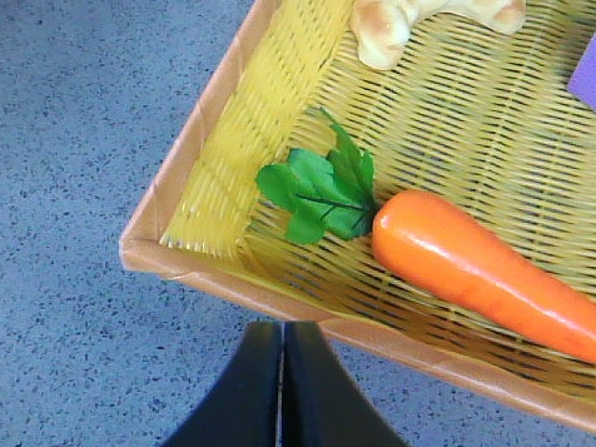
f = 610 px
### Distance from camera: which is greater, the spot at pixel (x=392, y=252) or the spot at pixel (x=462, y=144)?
The spot at pixel (x=462, y=144)

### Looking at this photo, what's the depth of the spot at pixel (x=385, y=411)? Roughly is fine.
11 in

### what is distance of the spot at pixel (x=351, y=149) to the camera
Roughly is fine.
12 in

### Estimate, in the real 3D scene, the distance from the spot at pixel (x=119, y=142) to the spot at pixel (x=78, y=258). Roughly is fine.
3 in

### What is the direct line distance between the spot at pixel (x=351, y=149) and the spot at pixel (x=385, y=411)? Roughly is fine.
5 in

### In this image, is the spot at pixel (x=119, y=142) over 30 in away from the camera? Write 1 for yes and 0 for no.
0

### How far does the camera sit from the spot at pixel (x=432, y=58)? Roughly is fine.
15 in

